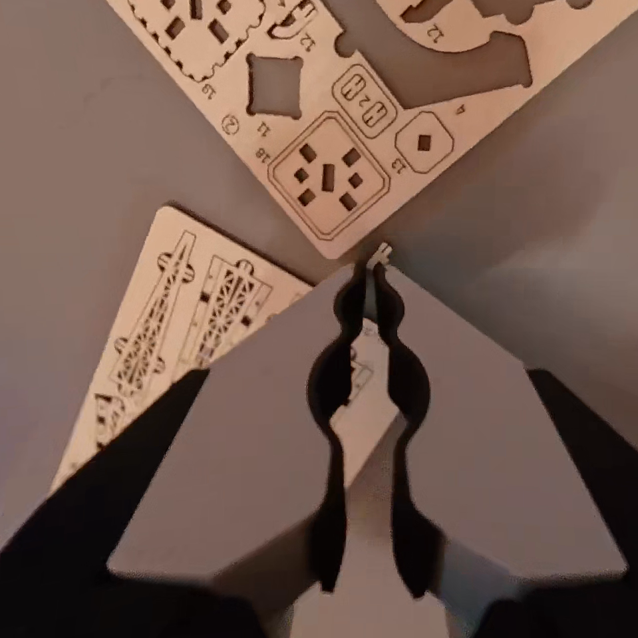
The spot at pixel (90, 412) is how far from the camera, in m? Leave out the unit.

0.19

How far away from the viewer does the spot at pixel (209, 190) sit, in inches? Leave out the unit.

6

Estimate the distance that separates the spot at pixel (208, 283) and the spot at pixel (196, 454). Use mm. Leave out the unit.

88

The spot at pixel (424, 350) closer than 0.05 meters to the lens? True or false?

False.

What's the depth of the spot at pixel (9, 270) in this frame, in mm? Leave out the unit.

182

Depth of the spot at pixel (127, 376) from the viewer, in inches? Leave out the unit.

7

